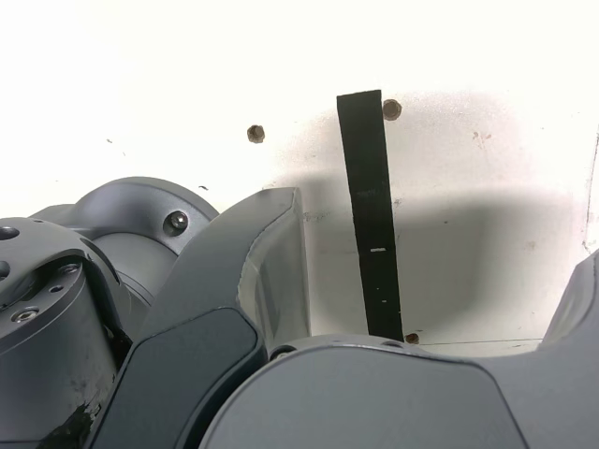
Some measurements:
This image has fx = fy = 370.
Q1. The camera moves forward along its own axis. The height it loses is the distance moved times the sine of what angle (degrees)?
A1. Roughly 64°.

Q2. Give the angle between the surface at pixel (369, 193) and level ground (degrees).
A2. Roughly 0°.

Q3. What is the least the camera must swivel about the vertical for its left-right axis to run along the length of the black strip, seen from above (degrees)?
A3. Roughly 79°.

